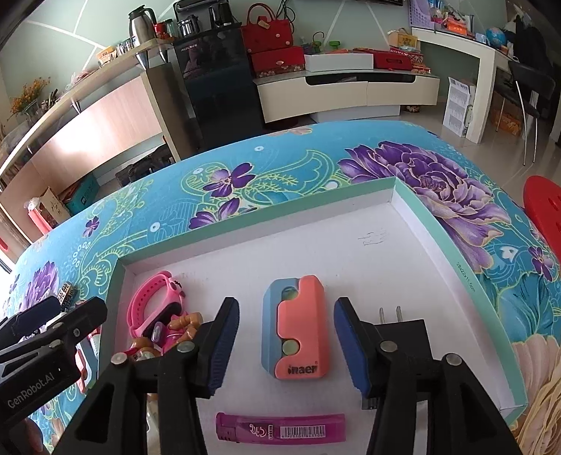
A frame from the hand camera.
Is the distance from the camera to the point at column 136, row 354 smaller than the distance from the camera to the tray @ column 417, row 216? Yes or no? -> yes
Depth reading at the salmon-and-blue case @ column 294, row 339? Roughly is fine. Spell it out. -> thirteen centimetres
depth from camera for the point at column 316, row 155
Roughly is fine. Spell it out. -> twenty-eight centimetres
Please give distance of the salmon-and-blue case @ column 294, row 339 from the tray @ column 417, row 216. Roughly is fine. Spell it out. -> fifteen centimetres
Any idea how far the point at column 346, row 369 is from the point at column 319, row 172? Roughly is fine. Spell it out. -> twenty-one centimetres
The point at column 346, row 369 is how far from the camera? Roughly is fine. Spell it out. -> twelve centimetres
Seen from the camera, which is farther off, the point at column 349, row 205 or the point at column 399, row 143? -> the point at column 399, row 143
